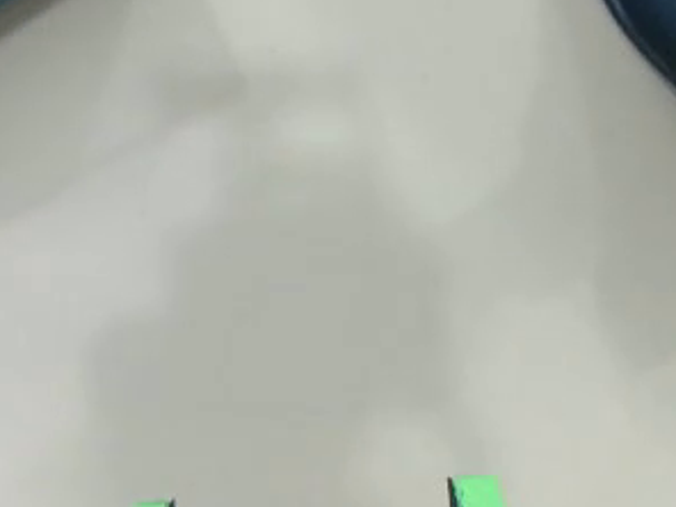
Prompt: How far into the scene is the point at (469,286), counting from the camera? Use inches. Don't use digits.
Response: Fourteen inches.

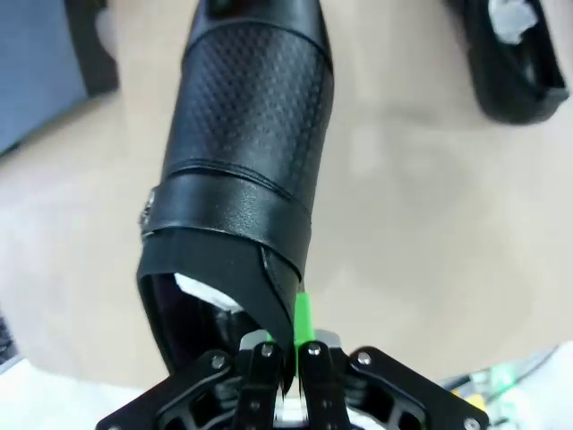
Prompt: How far into the scene is the point at (476,13), counting from the camera? Use inches. Don't use digits.
Response: Seven inches.

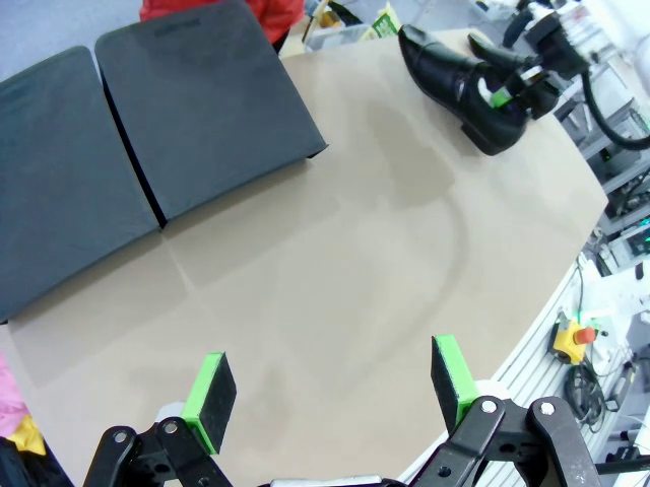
Prompt: How far into the scene is the point at (337,181), counting from the camera? Use inches. Don't use digits.
Response: Twenty inches.

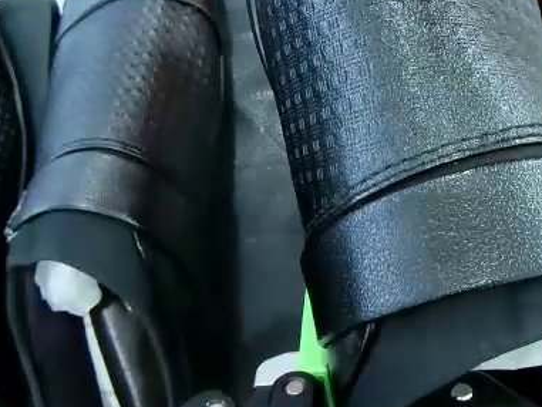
Prompt: How far into the scene is the point at (541,278), counting from the camera? Use inches. Don't use digits.
Response: Three inches.

